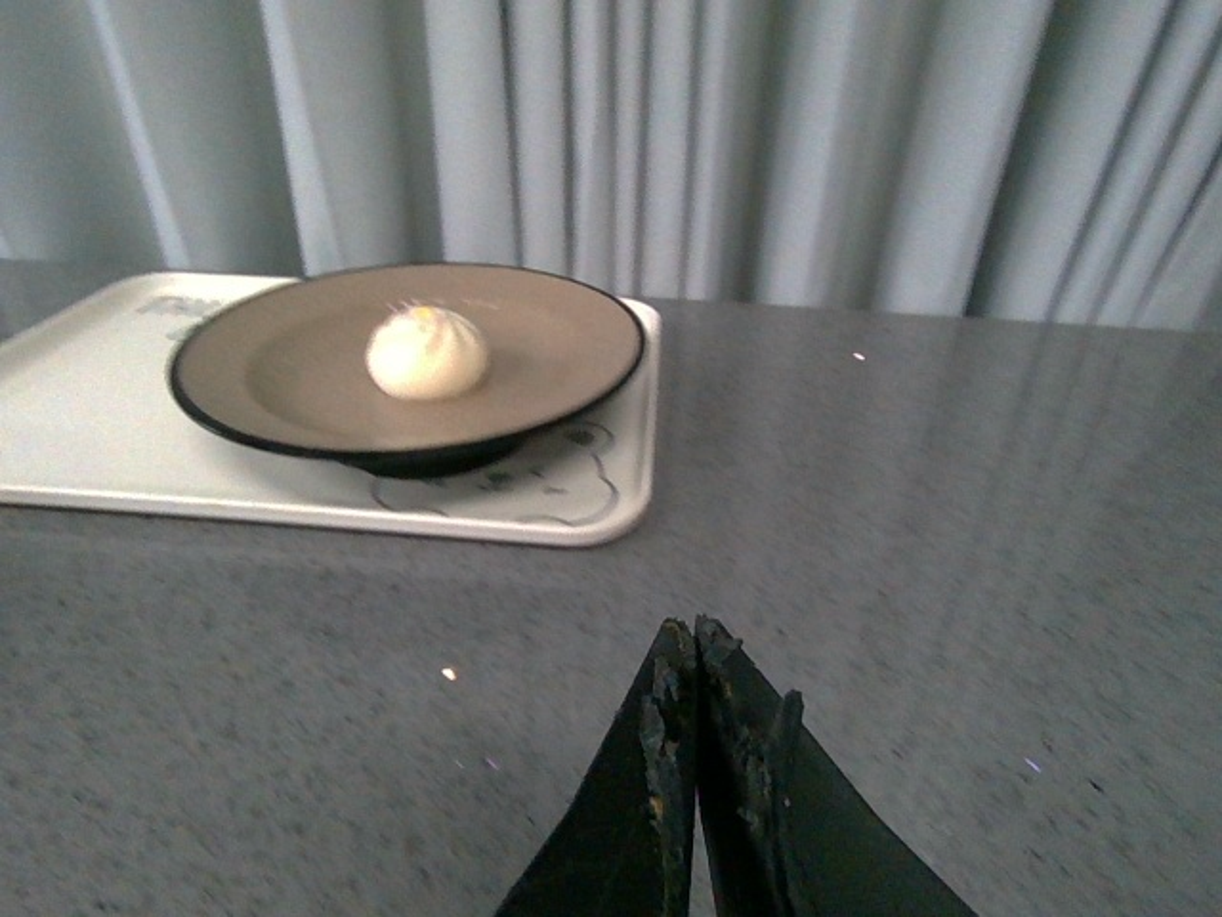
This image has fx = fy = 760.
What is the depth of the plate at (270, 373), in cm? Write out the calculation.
Real span ≈ 21.1 cm
Edge pixels: (170, 369), (632, 369)
Apparent span = 632 - 170 = 462 px
Distance = focal length × real span / apparent span = 760 × 21.1 / 462 = 34.7 cm
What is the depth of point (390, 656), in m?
0.271
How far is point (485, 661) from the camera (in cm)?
26.9
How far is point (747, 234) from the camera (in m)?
0.582
